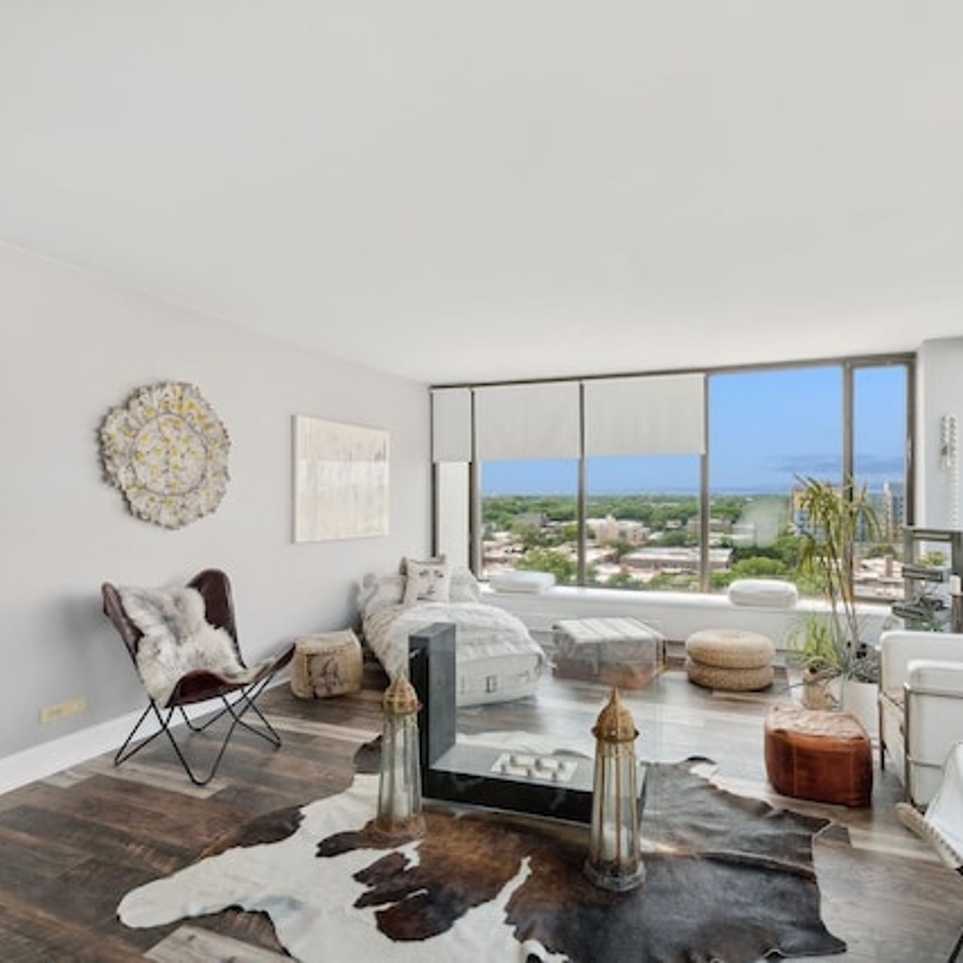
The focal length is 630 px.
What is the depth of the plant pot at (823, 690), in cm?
388.5
